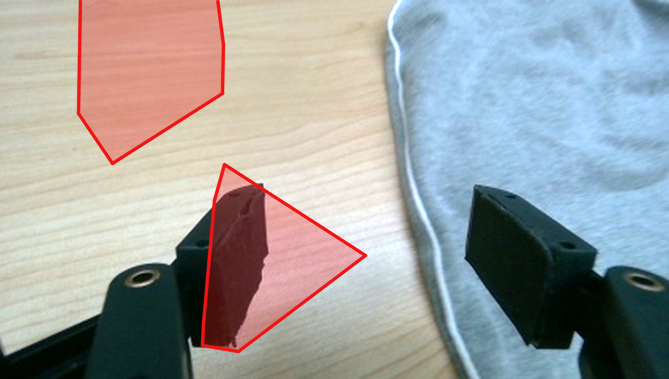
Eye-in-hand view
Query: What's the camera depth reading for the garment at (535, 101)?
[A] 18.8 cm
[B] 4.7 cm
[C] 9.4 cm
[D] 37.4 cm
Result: A
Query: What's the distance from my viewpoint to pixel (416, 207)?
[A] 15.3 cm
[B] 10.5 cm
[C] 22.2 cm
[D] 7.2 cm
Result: A
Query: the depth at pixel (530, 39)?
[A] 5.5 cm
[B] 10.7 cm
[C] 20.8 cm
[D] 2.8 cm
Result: C
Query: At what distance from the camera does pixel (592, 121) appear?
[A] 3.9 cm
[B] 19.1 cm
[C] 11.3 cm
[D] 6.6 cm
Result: B
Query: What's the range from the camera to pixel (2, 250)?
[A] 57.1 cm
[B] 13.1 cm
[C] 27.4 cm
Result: B
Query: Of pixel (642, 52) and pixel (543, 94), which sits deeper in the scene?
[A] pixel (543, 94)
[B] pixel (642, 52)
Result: B
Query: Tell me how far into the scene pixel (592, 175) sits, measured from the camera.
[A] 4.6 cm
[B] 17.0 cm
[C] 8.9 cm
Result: B
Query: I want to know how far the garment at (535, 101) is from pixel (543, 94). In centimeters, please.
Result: 0.9 cm
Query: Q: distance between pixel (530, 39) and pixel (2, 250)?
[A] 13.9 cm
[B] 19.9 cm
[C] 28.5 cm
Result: C
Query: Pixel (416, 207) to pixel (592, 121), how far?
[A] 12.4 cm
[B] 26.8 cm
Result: A
